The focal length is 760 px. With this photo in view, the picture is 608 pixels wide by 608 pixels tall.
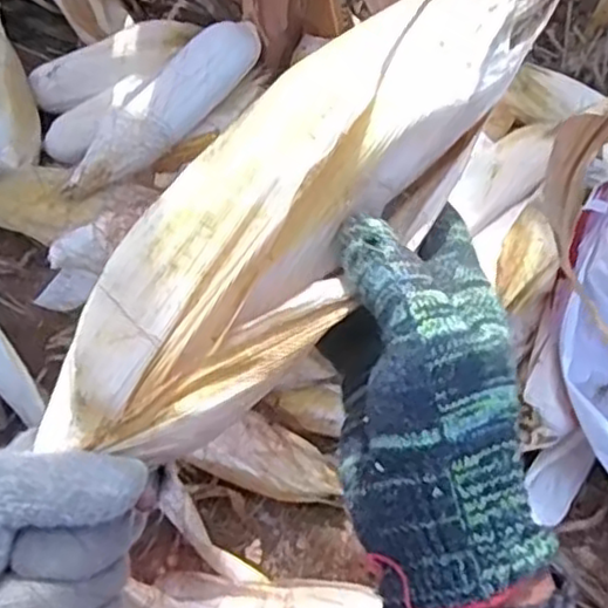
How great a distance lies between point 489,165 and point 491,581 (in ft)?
1.907

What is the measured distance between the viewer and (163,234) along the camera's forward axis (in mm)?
292

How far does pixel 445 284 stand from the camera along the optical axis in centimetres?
29.4

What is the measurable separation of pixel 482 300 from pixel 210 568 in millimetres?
516

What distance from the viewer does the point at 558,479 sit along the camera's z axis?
0.795 meters

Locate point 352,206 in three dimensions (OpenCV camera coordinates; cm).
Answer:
(1.9, -3.8, 29.1)

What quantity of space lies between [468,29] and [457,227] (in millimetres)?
80

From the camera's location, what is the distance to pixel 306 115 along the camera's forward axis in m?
0.277

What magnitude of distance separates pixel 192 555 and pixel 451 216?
51.3cm

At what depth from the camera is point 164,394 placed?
0.295 metres

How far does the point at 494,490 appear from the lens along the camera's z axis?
0.258 metres

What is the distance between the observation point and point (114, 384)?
0.297 metres

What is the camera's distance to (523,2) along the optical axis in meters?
0.287

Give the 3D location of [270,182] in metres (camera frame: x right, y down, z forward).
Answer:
(-0.013, -0.046, 0.280)

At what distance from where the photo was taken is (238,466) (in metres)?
0.725

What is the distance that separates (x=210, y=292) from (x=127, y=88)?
1.910 feet

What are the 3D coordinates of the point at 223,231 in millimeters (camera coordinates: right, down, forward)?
(-30, -28, 284)
